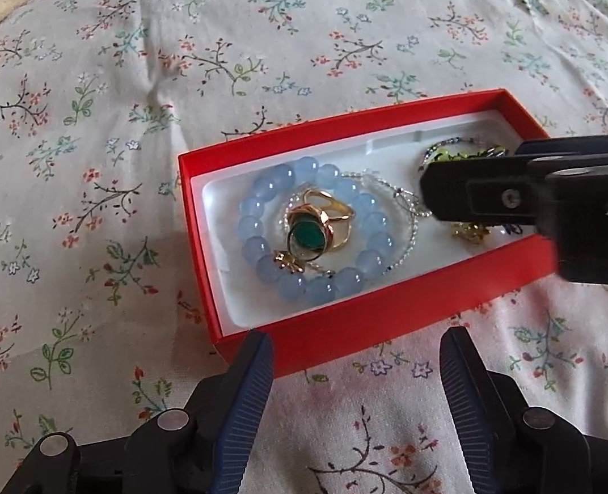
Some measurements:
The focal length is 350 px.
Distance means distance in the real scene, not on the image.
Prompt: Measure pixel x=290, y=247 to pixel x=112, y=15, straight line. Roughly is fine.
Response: 29 cm.

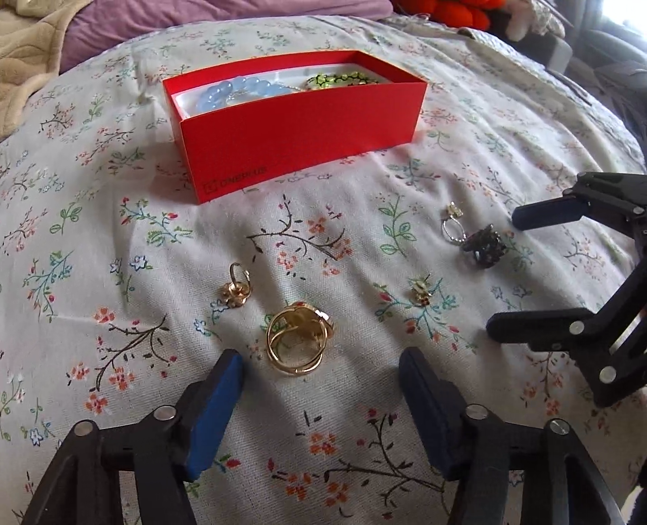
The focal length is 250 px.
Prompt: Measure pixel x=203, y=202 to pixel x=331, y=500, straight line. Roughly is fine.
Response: 17 cm.

